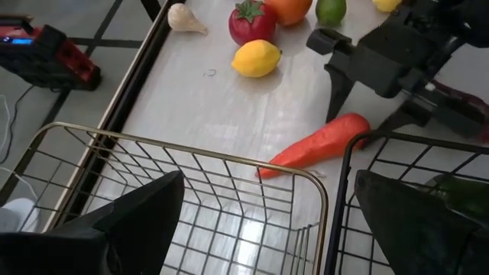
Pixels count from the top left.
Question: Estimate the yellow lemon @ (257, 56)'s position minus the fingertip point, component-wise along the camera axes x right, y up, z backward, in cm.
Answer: (0.4, 13.5, -23.6)

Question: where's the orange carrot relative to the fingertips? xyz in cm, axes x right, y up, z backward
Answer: (7.9, 1.2, -17.9)

